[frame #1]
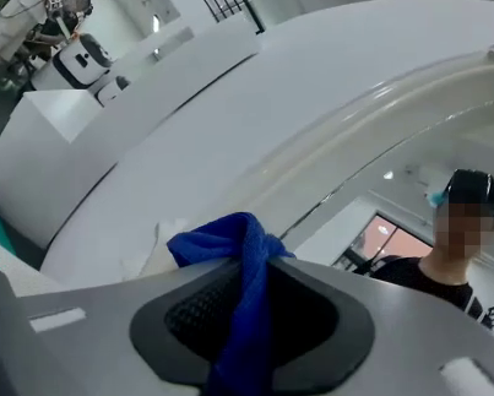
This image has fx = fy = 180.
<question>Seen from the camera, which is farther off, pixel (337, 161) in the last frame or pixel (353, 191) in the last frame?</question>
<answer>Pixel (353, 191) in the last frame is the more distant one.</answer>
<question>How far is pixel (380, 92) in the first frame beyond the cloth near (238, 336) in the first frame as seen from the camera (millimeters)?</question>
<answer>The gap is 23 mm.</answer>
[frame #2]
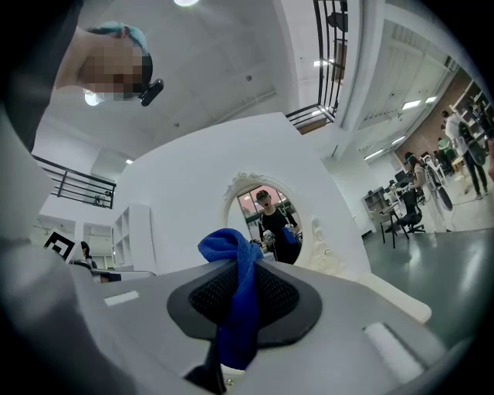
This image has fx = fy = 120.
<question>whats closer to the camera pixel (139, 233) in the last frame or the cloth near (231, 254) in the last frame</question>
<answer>The cloth near (231, 254) in the last frame, by the look of it.</answer>
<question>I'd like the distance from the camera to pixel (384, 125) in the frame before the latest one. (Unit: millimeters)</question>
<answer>107 mm.</answer>
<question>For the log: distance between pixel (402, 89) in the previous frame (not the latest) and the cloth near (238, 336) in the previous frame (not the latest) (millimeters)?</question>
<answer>Around 205 mm, point to point.</answer>
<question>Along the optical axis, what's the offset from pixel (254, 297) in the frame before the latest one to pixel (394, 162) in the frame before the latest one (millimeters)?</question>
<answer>33 mm farther.</answer>
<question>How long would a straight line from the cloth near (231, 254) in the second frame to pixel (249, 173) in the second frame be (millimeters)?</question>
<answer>Around 654 mm.</answer>
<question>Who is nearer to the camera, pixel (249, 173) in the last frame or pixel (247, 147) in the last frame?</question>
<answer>Pixel (249, 173) in the last frame is nearer.</answer>
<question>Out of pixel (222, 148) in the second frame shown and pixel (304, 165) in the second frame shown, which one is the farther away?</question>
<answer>Pixel (222, 148) in the second frame shown is further.</answer>
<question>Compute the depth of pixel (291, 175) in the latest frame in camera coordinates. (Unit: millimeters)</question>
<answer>About 679 mm.</answer>
